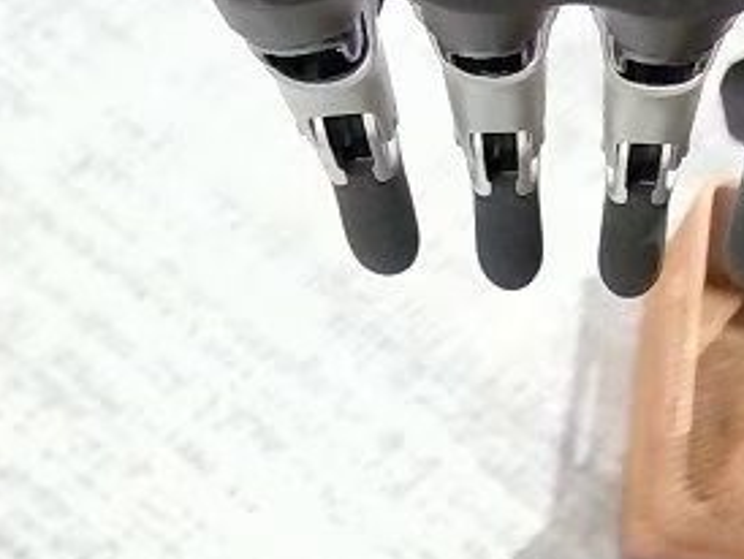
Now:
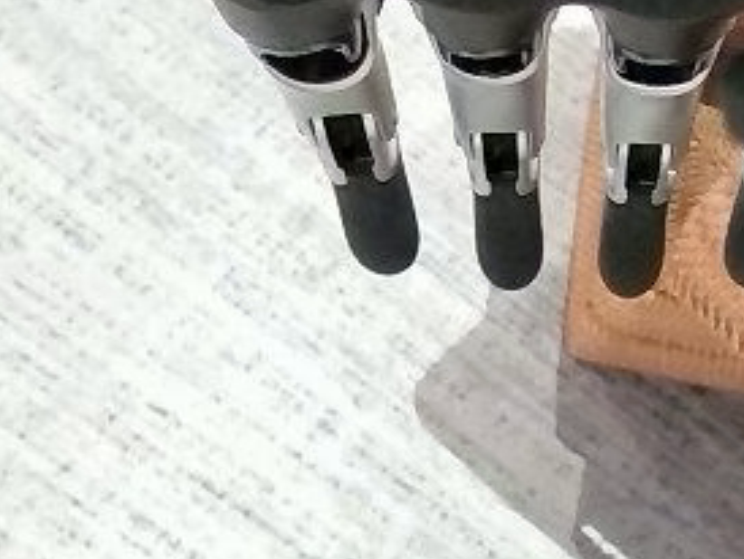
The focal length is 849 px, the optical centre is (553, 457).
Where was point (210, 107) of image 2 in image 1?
[319, 345]
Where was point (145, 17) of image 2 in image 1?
[262, 277]
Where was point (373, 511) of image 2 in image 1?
out of view
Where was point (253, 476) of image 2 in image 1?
out of view
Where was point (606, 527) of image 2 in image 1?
out of view
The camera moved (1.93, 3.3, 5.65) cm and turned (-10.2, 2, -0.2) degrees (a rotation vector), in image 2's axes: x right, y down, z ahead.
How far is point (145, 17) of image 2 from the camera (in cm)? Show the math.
In image 1: (262, 277)
Lens distortion: small
With the camera's turn undone = (262, 277) rotated by (10.2, -2, 0.2) degrees = (212, 106)
Parallax in y = 106 − 17 = 89 px
Pixels from centre = 106 − 457 = -351 px
Depth = (focal length × move down − pixels from centre × move ahead) / parallax = (849 × 3.3 − (-351) × 5.65) / 89 = (2801.7 − (-1983.15)) / 89 = 4784.85 / 89 = 53.8 cm
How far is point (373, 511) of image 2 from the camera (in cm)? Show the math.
In image 1: out of view, so can't triangulate
Depth by eye ≈ 52.1 cm
